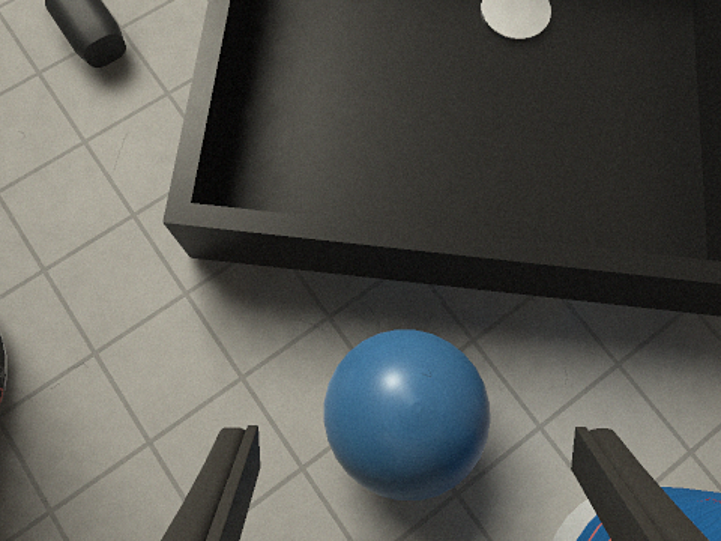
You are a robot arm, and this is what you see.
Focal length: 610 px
Between the plug at (89, 30) and the point at (479, 380), the distance is 162 millimeters.
The segment joining the point at (448, 99) and the point at (561, 513) has a length of 133 millimeters.
The ball at (406, 415) and the tray at (494, 149) sit about 102 millimeters from each other.
A string stretched from the coin at (515, 18) to the point at (338, 30) would measure 62 millimeters.
Taking depth into account, the point at (550, 117) and the point at (546, 286) are 62 millimeters apart.
